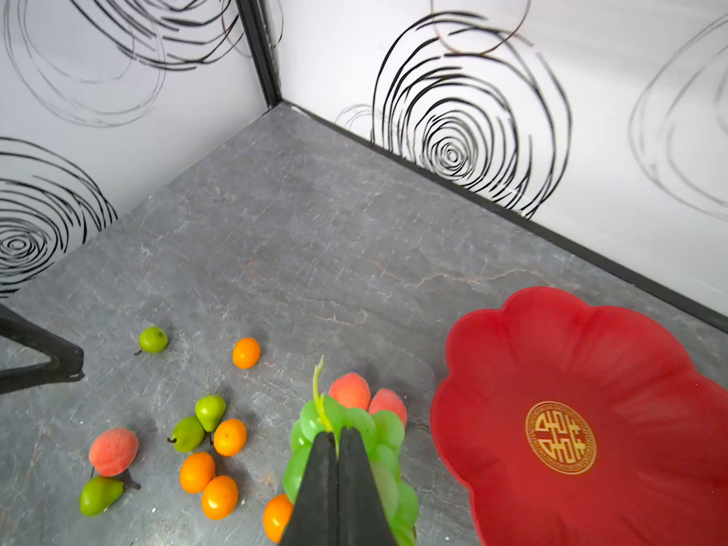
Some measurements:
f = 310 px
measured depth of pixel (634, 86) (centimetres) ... 33.1
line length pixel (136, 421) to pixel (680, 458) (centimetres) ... 54.3
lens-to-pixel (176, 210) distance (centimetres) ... 49.9
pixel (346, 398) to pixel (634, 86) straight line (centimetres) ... 40.8
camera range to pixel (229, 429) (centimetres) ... 30.2
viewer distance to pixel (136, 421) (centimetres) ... 33.3
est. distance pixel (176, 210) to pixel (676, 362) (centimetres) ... 66.5
